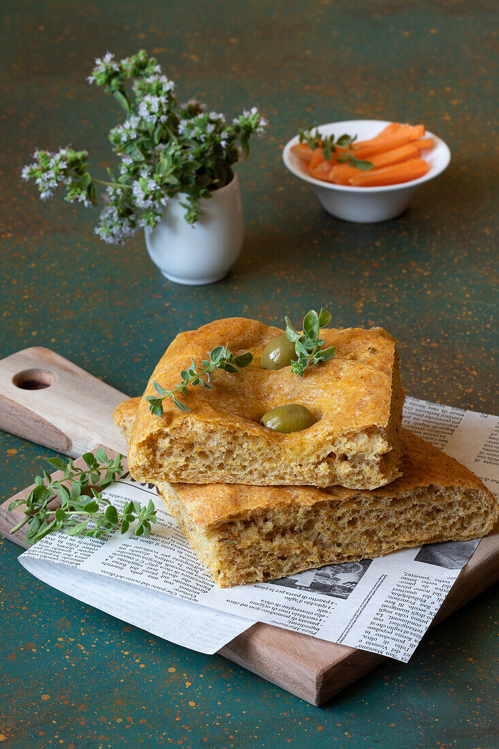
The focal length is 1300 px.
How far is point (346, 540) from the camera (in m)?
0.602
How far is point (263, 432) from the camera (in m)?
0.586
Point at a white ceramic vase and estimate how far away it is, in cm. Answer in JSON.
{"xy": [199, 238], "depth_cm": 80.2}
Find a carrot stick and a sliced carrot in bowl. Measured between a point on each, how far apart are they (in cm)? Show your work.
Carrot stick: at (377, 163), depth ≈ 85.0 cm
Sliced carrot in bowl: at (391, 173), depth ≈ 84.1 cm
Difference in the image plane ≈ 1.2 cm
Depth difference = 85.0 − 84.1 = 0.9 cm
Straight-line distance = √(difference in the image plane² + depth difference²) = √(1.2² + 0.9²) = 1.5 cm
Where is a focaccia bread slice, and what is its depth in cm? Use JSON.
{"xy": [254, 391], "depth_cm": 61.4}
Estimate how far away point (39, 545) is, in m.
0.622
